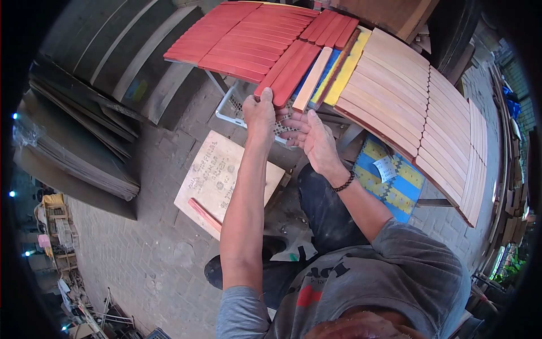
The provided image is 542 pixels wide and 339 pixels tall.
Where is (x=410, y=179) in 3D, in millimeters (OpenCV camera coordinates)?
(626, 42, 626)

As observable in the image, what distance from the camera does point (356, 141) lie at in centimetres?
73.5

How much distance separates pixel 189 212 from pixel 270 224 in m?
0.453

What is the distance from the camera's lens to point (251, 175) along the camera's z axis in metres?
0.299

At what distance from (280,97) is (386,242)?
0.378m

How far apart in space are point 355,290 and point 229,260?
213mm

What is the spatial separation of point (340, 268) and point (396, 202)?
559 mm

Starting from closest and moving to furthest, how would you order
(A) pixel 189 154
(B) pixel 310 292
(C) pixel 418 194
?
1. (B) pixel 310 292
2. (C) pixel 418 194
3. (A) pixel 189 154

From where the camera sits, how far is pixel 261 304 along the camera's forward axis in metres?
0.218

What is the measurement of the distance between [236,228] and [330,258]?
0.871ft

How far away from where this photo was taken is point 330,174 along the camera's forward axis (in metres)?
0.349

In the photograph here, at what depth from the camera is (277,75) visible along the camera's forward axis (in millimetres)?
360

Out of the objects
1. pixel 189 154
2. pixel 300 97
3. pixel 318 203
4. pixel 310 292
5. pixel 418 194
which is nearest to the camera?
pixel 310 292

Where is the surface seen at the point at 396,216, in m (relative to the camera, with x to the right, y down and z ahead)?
(0.560, 0.214, 0.643)

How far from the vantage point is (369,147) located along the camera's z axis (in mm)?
668

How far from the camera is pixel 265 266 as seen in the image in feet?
1.647

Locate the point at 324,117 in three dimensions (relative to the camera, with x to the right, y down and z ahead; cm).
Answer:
(23.9, -26.0, 80.0)

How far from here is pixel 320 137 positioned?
32.3 centimetres

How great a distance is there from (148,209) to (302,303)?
126.3cm

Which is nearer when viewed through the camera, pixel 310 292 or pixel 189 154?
pixel 310 292

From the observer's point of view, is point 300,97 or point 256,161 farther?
point 300,97

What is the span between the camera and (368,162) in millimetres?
669

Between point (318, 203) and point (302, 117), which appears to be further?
point (318, 203)
